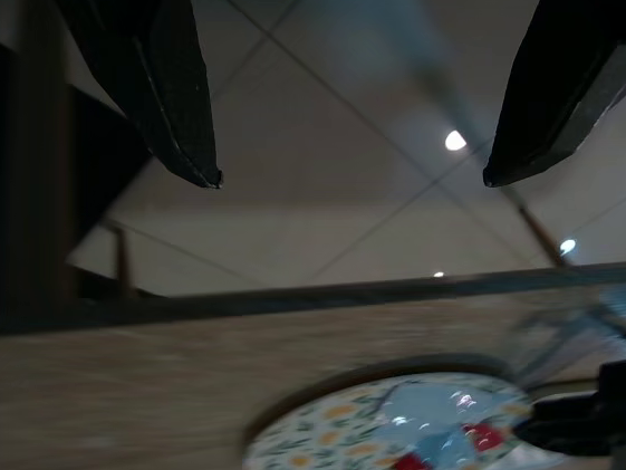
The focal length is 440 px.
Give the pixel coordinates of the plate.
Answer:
(402, 427)

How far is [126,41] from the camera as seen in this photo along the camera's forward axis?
0.06 meters

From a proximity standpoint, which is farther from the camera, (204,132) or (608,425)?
(608,425)

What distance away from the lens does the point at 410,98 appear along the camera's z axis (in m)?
0.91

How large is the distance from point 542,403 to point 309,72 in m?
0.71

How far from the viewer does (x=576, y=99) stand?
0.07 meters

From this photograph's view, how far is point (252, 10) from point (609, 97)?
0.81m

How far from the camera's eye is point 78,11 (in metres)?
0.06

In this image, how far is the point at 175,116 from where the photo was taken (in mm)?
80

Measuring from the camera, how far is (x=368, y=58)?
84.6 cm

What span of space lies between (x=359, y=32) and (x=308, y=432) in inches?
29.40

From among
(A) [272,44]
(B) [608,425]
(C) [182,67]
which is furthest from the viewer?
(A) [272,44]

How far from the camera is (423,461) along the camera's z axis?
0.33 meters

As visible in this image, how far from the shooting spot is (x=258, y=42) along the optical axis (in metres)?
0.80

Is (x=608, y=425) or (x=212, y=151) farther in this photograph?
(x=608, y=425)

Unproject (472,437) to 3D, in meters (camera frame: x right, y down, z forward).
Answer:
(0.110, 0.140, 0.305)

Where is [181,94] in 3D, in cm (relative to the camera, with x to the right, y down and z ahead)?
(-2.5, -2.7, 8.4)

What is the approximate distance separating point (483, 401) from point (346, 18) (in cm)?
70.2
